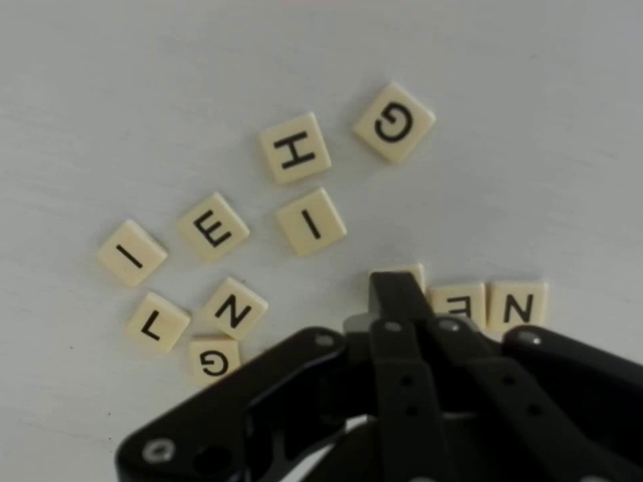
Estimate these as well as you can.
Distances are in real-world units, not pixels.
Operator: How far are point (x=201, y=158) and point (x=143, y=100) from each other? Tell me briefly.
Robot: The Euclidean distance from point (x=201, y=158) to point (x=143, y=100) measures 0.025 metres.
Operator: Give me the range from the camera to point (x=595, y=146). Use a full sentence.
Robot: From the viewpoint of this photo, point (x=595, y=146) is 0.158 metres away.
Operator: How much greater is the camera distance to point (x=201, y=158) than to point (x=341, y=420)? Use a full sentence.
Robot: Along the optical axis, point (x=201, y=158) is offset behind point (x=341, y=420) by 0.036 metres.
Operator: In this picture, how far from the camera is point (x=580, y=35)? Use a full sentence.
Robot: Relative to the camera, point (x=580, y=35) sits at a depth of 0.146 metres.
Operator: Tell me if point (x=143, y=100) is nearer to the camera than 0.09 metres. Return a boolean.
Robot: false
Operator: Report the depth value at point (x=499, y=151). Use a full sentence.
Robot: The estimated depth of point (x=499, y=151) from the camera is 0.159 metres.
